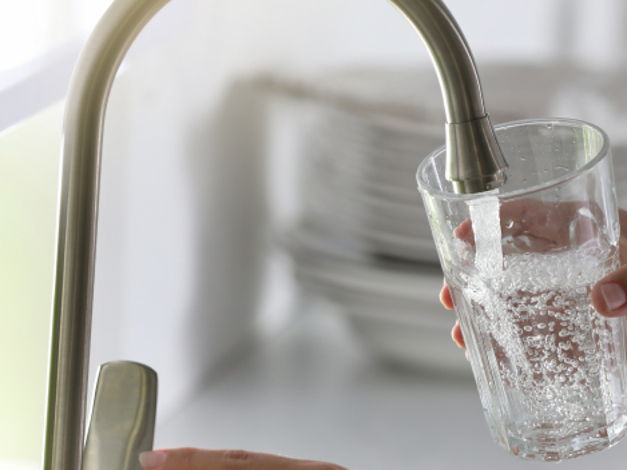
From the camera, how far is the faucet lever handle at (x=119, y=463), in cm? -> Somewhere near 78.0 centimeters.
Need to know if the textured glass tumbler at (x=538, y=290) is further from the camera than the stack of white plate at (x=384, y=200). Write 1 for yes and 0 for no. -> 0
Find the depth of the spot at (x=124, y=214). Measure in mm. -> Around 1064 millimeters.
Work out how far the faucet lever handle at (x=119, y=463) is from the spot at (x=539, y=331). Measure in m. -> roughly 0.194 meters
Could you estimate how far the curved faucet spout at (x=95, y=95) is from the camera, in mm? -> The camera is 685 millimeters from the curved faucet spout at (x=95, y=95).
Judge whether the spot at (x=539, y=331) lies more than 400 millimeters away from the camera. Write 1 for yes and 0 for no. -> 1
